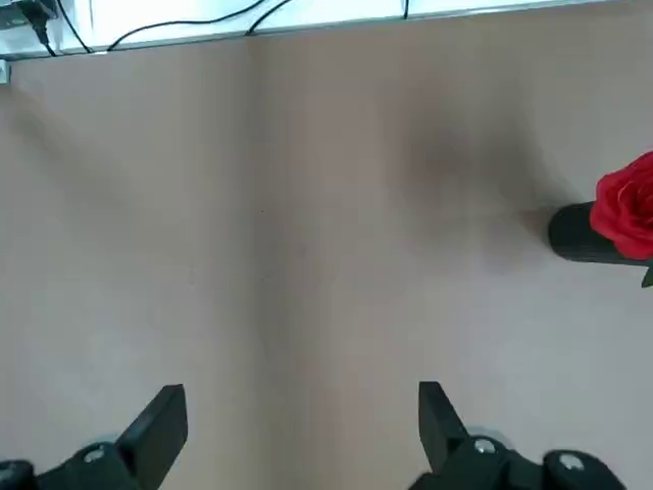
> Less than 10 inches from the camera: is that where the spot at pixel 583,97 is?
no
> Distance of the spot at pixel 473,321 from the lens? A rough figure will do.
26 inches
> distance from camera to the spot at pixel 388,158? A rough figure will do.
26 inches
> what's the real distance the spot at pixel 531,66 to the spot at pixel 473,321
A rough figure will do.
17 inches
> what is distance of the spot at pixel 531,66 to the camera
A rough figure will do.
26 inches
